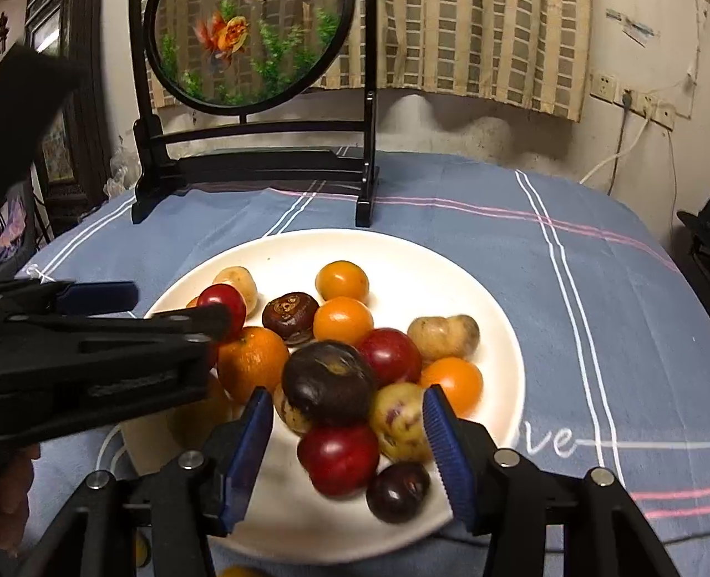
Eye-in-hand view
The distance between the camera and the surface at [484, 203] comes out to forty centimetres.
The distance between the camera and the surface at [369, 57] comes out to thirty-three centimetres.
The distance between the camera and the surface at [222, 461] comes out to seven centimetres.
The distance between the camera and the surface at [188, 102] comes out to thirty-eight centimetres.
The distance between the camera and the surface at [140, 432] comes out to fifteen centimetres.
